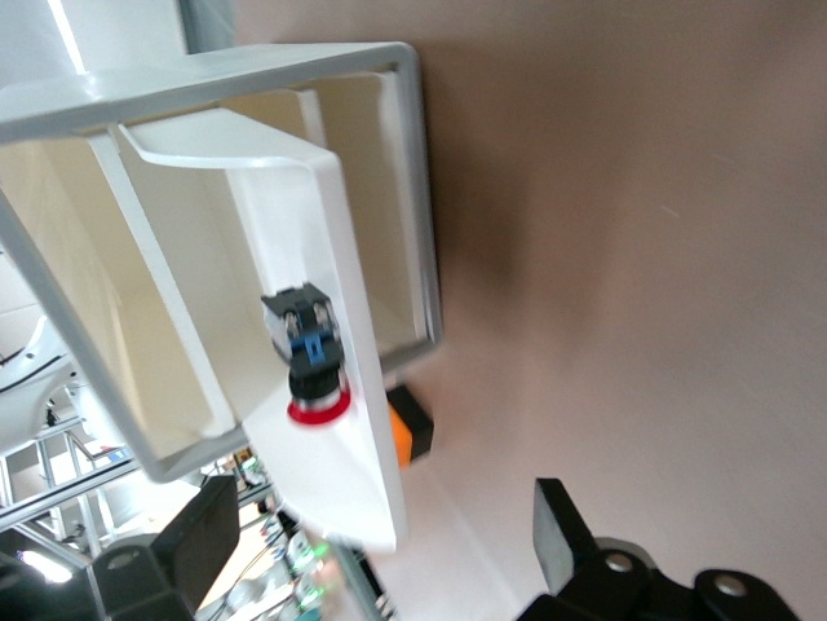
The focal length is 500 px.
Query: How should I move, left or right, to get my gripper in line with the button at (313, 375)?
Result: left
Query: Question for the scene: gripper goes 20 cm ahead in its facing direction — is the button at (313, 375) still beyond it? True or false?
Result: False
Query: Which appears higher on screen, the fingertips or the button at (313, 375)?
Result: The button at (313, 375)
